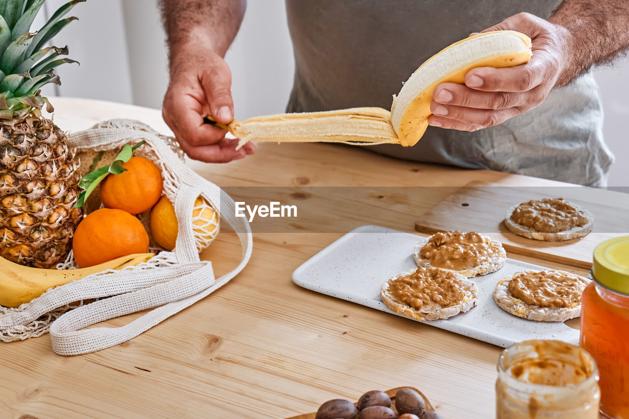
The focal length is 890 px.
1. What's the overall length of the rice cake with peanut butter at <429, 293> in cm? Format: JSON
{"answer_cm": 9.3}
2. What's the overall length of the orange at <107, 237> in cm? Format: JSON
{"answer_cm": 7.5}
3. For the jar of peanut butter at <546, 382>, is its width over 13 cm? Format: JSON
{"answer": false}
